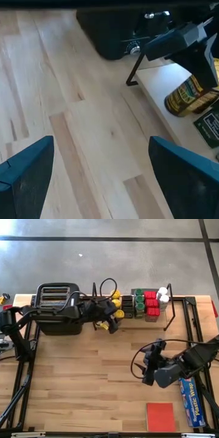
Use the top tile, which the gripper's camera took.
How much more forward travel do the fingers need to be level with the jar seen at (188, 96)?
237 millimeters
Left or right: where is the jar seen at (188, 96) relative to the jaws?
Right
